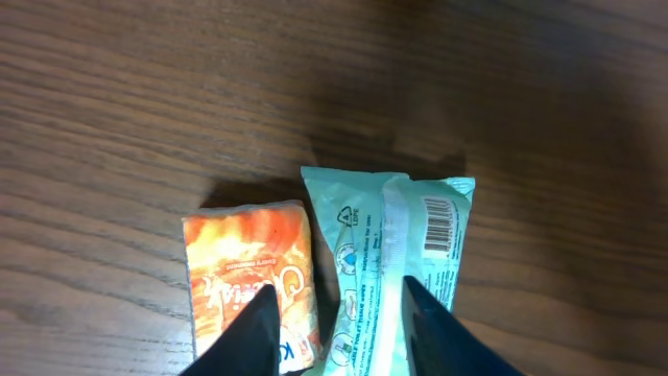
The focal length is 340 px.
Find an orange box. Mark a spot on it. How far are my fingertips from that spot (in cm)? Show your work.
Where the fingertips would meet: at (330, 311), depth ≈ 9.5 cm
Orange box: at (246, 240), depth ≈ 14.0 cm
Forward = object depth − fingertip depth = 14.0 − 9.5 = 4.5 cm
Right of the fingertips ≈ -3.5 cm
Down from the fingertips ≈ -1.2 cm
Distance = √(forward² + right² + down²) = √(4.5² + (-3.5)² + (-1.2)²) = 5.8 cm
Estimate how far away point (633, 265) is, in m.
0.20
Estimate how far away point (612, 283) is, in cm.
19.5
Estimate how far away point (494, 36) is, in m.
0.17
